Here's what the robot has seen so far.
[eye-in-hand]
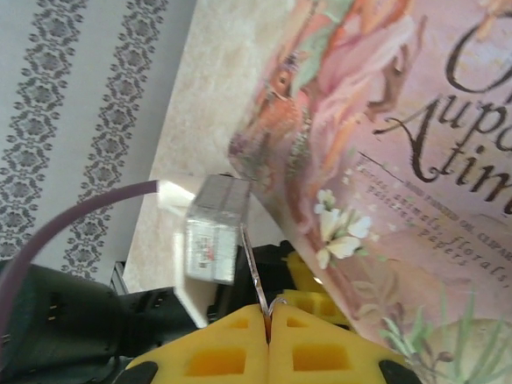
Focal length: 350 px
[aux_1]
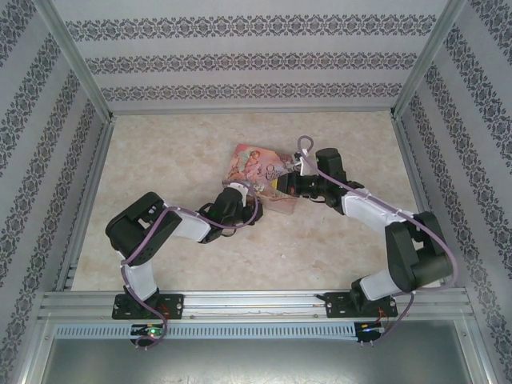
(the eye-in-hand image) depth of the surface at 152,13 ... 68 cm.
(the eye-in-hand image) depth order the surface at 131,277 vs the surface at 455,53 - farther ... The surface at 131,277.
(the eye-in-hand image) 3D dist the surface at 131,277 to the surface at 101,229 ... 14 cm.
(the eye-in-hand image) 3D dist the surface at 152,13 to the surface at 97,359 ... 68 cm.
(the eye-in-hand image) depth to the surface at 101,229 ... 73 cm.
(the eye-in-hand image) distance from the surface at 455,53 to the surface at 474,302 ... 9 cm.
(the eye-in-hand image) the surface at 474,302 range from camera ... 10 cm.
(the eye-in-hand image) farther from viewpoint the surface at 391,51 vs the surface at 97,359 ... The surface at 97,359.
